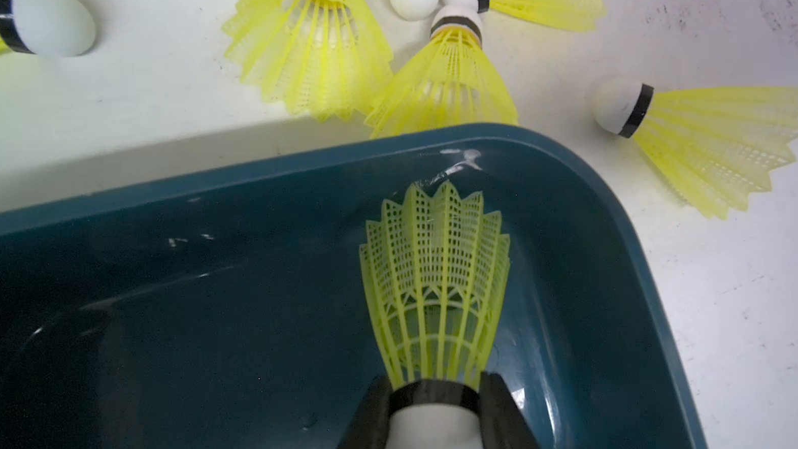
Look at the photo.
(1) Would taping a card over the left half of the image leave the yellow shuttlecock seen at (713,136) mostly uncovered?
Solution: yes
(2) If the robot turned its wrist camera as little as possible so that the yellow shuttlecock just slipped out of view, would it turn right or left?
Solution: left
